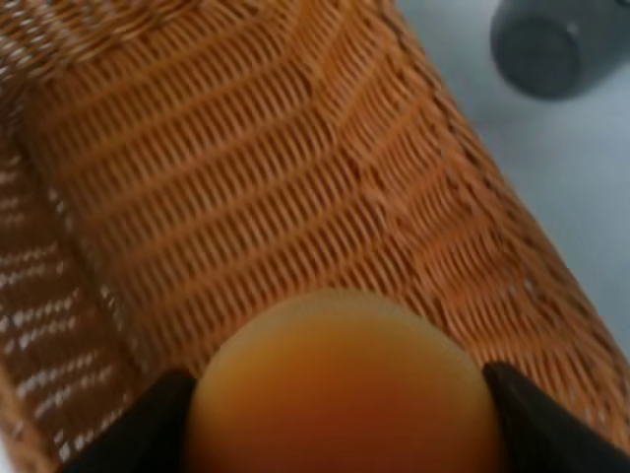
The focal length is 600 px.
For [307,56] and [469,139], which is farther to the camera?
[307,56]

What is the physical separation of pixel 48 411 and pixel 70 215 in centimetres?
8.8

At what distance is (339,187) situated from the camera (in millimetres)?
271

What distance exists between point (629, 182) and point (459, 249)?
10.7cm

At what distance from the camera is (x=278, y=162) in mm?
272

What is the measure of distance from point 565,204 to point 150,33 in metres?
0.21

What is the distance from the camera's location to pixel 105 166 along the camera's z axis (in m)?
0.27

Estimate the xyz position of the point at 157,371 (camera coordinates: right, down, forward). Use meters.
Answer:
(-0.065, 0.058, 0.252)

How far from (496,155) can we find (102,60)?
185 mm

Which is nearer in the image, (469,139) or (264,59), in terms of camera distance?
(469,139)

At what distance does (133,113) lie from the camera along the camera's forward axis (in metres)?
0.27

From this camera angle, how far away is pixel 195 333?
0.840 feet

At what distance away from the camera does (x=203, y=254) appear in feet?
0.86

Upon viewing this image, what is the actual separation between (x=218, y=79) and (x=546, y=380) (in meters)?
0.19

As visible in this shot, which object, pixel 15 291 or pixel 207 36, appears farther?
pixel 207 36

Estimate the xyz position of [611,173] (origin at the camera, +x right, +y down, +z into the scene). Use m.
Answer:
(0.139, -0.028, 0.283)

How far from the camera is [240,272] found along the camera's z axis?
0.859 ft

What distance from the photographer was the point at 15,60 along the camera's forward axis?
258mm

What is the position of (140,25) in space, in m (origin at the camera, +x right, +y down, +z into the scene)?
(-0.078, -0.093, 0.272)

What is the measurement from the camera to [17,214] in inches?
9.89

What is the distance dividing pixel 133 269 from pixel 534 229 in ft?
0.54
